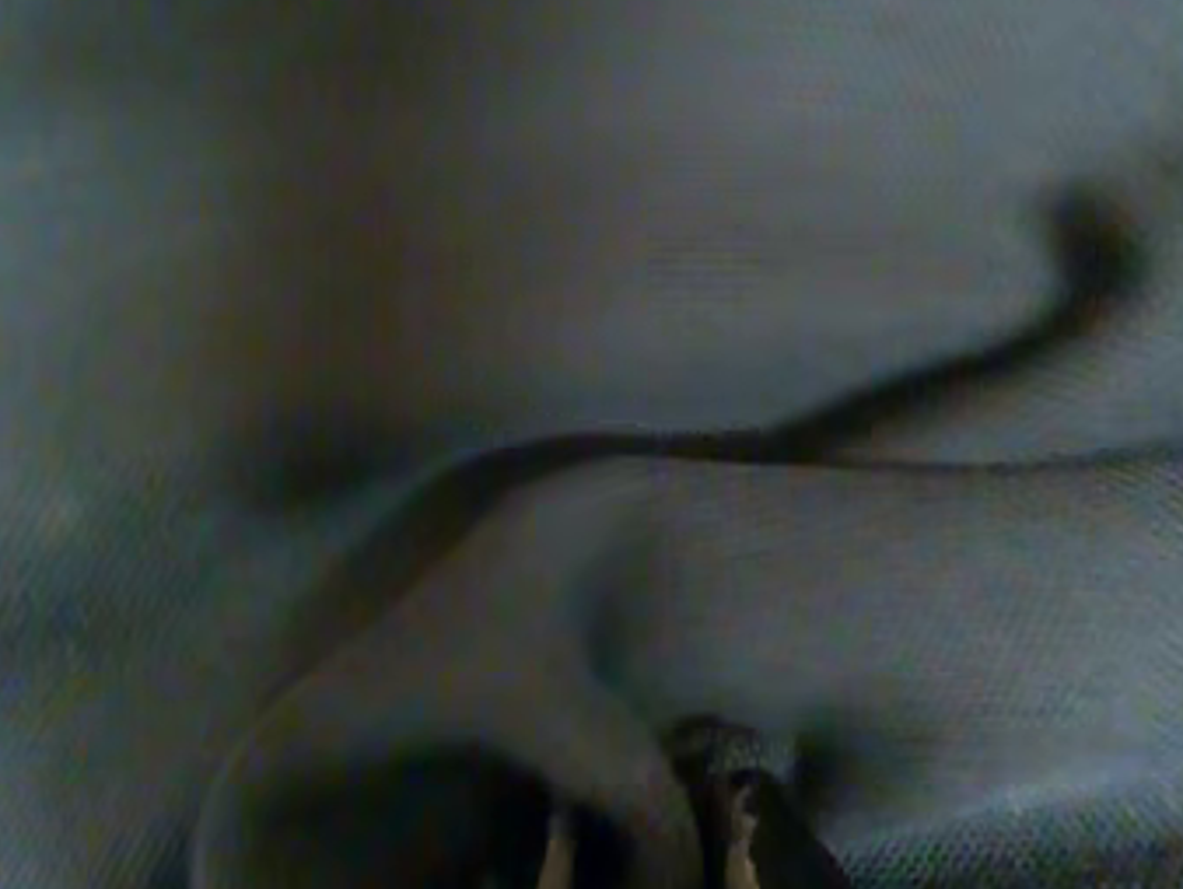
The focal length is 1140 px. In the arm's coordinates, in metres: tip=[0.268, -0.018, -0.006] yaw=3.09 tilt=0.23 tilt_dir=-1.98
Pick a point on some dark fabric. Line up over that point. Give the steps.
Dark fabric: pixel (194, 155)
Going straight down, the gripper lands at: (632, 743)
Error right in the image ≈ -0.043 m
Error up in the image ≈ 0.052 m
Image right, in the arm's axes = (cos(yaw), sin(yaw)) = (cos(3.09), sin(3.09)) = (-0.999, 0.052)
Image up, in the arm's axes = (-sin(yaw), cos(yaw)) = (-0.052, -0.999)
Move = error right × image right + error up × image up = -0.043 × (-0.999, 0.052) + 0.052 × (-0.052, -0.999) = (0.040, -0.054) m
Goal = tip + move = (0.268, -0.018) + (0.040, -0.054) = (0.308, -0.072) m
Distance to move = √(0.040² + (-0.054)²) = 0.067 m
Lined up already (within 0.02 m)? 0.067 ≥ 0.02, so no
